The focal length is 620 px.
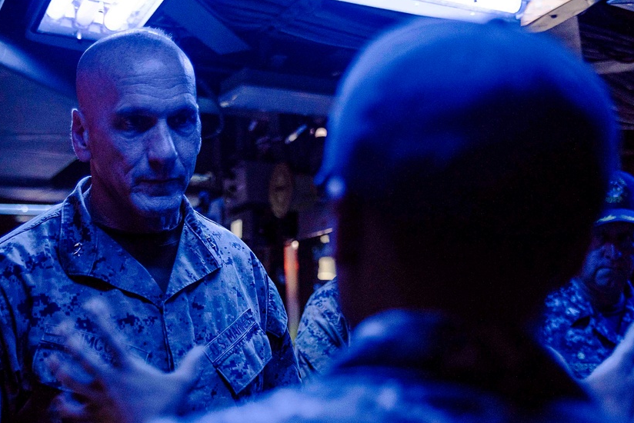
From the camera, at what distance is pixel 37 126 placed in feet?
15.8

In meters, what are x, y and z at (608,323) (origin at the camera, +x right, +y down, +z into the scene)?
(1.29, 0.49, 2.76)

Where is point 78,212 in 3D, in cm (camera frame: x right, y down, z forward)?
(-67, 0, 174)

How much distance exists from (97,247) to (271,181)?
490 cm

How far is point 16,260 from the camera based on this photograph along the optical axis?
1570 millimetres

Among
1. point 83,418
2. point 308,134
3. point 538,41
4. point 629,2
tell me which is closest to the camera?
point 538,41

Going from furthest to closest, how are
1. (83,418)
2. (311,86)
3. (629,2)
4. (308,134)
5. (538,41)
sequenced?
(308,134)
(311,86)
(629,2)
(83,418)
(538,41)

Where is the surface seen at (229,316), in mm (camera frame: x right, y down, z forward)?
(-253, 304, 1802)

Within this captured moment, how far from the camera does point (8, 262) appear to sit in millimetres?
1554

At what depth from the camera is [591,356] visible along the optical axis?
98.3 inches

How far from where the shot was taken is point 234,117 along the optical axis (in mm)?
6599

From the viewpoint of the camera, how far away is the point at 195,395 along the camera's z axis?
1653 millimetres

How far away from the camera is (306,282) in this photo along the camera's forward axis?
8.03m

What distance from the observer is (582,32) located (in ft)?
12.0

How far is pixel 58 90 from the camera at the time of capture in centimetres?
404

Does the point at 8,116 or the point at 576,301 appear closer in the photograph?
the point at 576,301

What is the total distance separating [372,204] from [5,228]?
10290 mm

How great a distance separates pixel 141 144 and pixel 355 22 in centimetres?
189

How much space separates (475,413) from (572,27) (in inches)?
117

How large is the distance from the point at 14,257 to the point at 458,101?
1.34 meters

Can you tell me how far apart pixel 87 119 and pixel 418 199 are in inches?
56.7

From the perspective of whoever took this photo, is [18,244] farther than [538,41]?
Yes

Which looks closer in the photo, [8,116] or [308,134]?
[8,116]
